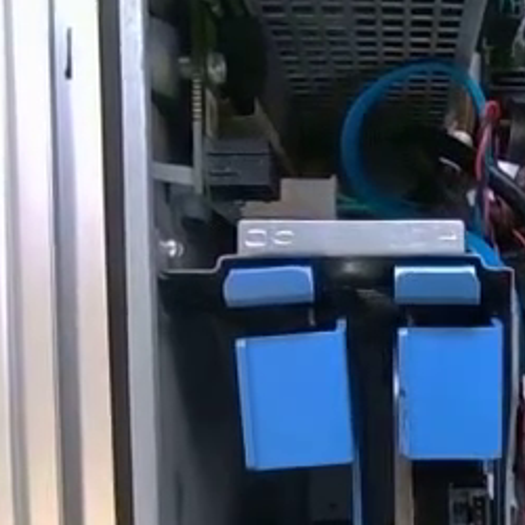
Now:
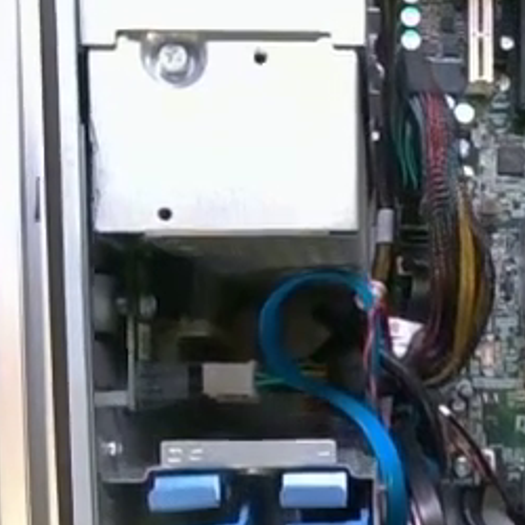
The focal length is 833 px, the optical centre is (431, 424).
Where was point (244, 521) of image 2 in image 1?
[342, 331]
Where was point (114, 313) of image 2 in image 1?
[175, 75]
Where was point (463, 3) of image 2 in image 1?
out of view
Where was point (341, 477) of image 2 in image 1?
[469, 271]
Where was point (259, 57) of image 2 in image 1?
out of view
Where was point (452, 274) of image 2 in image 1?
out of view
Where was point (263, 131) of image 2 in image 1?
out of view
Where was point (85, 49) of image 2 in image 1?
out of view
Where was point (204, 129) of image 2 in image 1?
out of view
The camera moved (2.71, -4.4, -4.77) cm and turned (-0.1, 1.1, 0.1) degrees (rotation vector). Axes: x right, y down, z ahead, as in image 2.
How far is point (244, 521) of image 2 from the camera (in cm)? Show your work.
In image 1: (342, 331)
Lens distortion: small
With the camera's turn undone = (342, 331) rotated by (0.1, -1.1, -0.1) degrees = (326, 329)
Shift in y = 329 - 521 = -192 px
Pixels from centre = 329 - 424 = -95 px
Depth = (focal length * move down - pixels from centre * move ahead) / shift = (833 * (-4.4) - (-95) * (-4.77)) / (-192) = (-3665.2 - 453.15) / (-192) = -4118.35 / (-192) = 21.4 cm
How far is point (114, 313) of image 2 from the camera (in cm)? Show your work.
In image 1: (175, 75)
Lens distortion: small
With the camera's turn undone = (175, 75) rotated by (0.1, -1.1, -0.1) degrees = (157, 72)
Shift in y = 72 - 313 = -241 px
Pixels from centre = 72 - 424 = -352 px
Depth = (focal length * move down - pixels from centre * move ahead) / shift = (833 * (-4.4) - (-352) * (-4.77)) / (-241) = (-3665.2 - 1679.04) / (-241) = -5344.24 / (-241) = 22.2 cm
